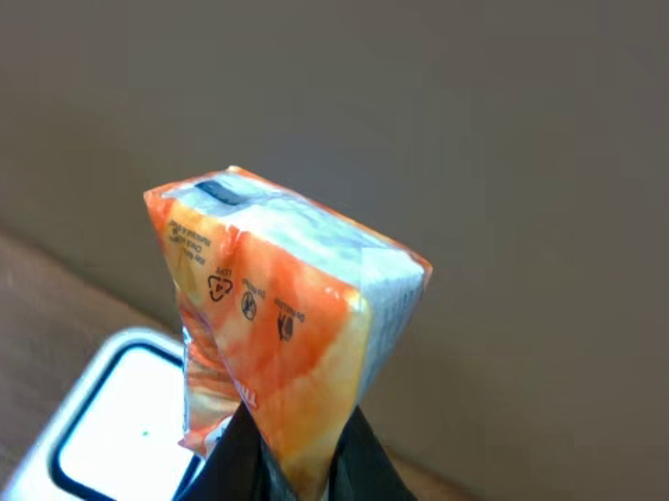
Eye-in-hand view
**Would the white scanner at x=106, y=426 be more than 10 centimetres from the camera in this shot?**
Yes.

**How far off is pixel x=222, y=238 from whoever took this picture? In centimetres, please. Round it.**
Its depth is about 7 centimetres.

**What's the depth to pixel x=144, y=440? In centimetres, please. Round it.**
24 centimetres.

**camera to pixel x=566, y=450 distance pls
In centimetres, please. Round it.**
It's roughly 35 centimetres from the lens.

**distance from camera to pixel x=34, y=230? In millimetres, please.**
Roughly 352 millimetres.

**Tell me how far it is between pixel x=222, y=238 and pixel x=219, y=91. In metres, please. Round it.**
Just about 0.21 metres.

